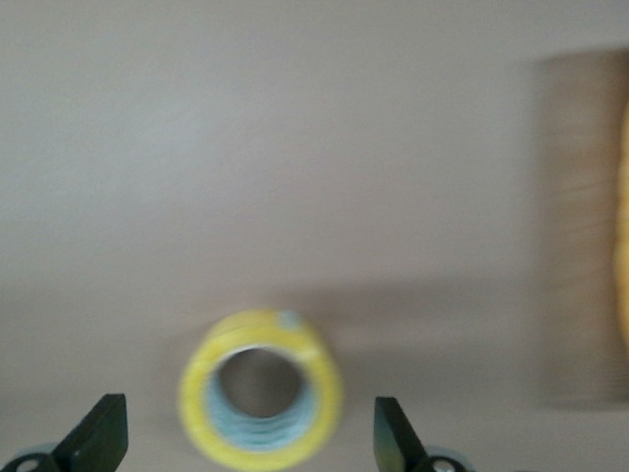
Q: Q: how far are the fingertips from the tape roll seen at (248, 443)? (in m)
A: 0.156m.
